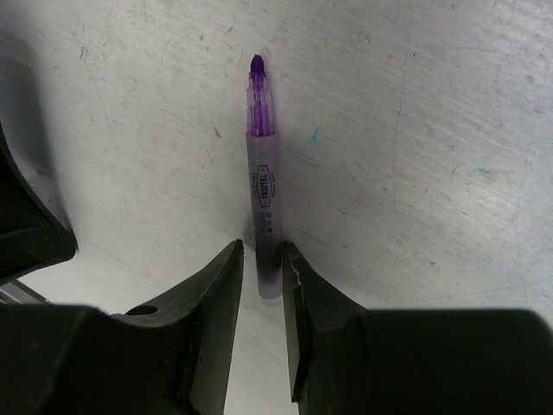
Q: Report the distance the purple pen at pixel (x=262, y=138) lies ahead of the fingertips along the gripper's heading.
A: 1.6 cm
